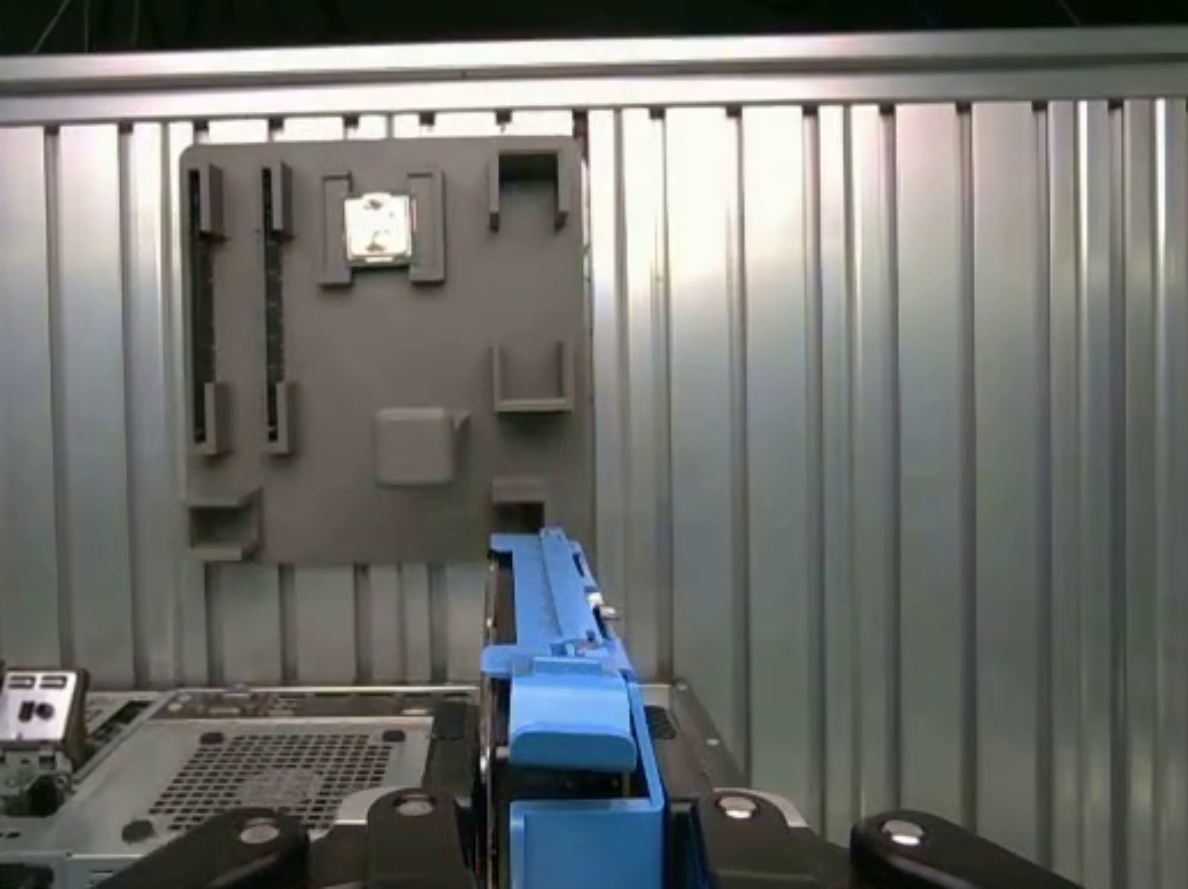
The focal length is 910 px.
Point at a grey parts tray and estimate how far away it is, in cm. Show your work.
Location: (389, 343)
Edge pixels: (384, 143), (391, 558)
Span in the image = √((391 - 384)² + (558 - 143)²) = 415 px
Physical span ≈ 21.3 cm
Distance from the camera = focal length · physical span / span in the image = 910 · 21.3 / 415 = 46.7 cm
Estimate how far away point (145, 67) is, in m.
0.471
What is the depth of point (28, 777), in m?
0.355
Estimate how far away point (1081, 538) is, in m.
0.469
